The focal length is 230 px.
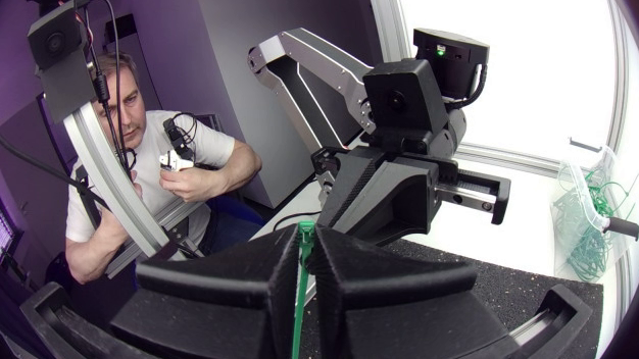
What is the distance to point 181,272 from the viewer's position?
36 mm

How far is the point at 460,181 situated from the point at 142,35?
2553mm

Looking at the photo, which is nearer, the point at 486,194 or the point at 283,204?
the point at 486,194

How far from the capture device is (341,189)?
0.457ft

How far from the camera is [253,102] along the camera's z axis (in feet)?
4.317

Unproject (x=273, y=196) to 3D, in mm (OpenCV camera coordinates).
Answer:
(-331, 122, 1634)

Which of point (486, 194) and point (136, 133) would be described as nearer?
point (486, 194)

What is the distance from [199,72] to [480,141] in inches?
58.53

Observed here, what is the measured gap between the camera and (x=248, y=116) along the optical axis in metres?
1.317

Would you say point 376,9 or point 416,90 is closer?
point 416,90

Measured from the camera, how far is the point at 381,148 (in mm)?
161

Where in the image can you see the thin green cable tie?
[301, 271]

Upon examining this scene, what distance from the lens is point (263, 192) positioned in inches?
62.81

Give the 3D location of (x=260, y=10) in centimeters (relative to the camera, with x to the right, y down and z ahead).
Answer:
(-35.7, -105.5, 113.5)

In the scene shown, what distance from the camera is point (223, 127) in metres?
1.391

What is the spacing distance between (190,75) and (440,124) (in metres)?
1.625

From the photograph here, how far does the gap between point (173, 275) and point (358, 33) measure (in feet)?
8.058

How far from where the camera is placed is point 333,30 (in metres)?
1.669
